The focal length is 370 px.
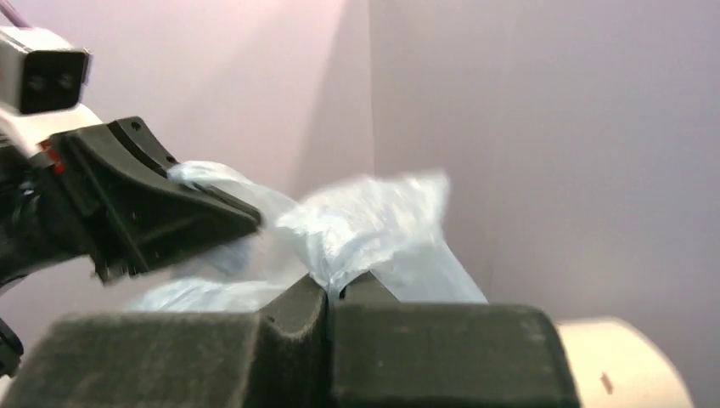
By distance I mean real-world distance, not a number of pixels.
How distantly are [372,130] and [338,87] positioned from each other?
0.542ft

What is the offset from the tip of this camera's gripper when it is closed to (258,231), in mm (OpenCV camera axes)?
(-61, -2, 100)

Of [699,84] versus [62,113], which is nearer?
[62,113]

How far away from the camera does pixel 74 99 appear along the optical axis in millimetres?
253

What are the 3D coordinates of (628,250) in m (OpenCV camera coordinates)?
(0.457, 0.072, 0.622)

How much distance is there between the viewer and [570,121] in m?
0.644

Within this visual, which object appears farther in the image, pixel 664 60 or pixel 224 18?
pixel 224 18

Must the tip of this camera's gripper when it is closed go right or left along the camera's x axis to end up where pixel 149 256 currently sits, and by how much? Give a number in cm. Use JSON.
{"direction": "left", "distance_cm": 13.3}

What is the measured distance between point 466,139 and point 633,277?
406 mm

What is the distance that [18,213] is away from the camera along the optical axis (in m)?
0.246

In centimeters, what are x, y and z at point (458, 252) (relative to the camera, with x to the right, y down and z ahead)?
(24.1, 10.9, 91.1)

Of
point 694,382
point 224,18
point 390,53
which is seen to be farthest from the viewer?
point 390,53

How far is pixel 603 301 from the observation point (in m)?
0.672

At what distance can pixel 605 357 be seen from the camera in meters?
0.513

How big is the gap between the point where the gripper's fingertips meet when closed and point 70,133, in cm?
19.6

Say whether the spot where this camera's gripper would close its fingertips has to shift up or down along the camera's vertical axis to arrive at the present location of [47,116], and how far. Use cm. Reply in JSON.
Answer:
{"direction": "up", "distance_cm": 7.5}

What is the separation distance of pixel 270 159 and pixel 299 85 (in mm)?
186

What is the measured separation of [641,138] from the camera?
0.573 meters

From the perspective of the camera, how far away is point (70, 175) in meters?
0.225

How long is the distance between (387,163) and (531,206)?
0.421 m

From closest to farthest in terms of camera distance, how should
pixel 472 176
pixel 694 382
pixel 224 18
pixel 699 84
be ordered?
1. pixel 699 84
2. pixel 694 382
3. pixel 224 18
4. pixel 472 176

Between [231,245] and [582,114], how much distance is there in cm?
63.0

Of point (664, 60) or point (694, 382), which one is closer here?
point (664, 60)

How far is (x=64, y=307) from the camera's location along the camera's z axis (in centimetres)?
67.7

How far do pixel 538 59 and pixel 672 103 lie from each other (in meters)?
0.218

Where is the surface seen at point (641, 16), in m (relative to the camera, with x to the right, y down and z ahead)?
(0.416, -0.283, 0.539)

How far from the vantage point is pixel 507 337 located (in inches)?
1.26
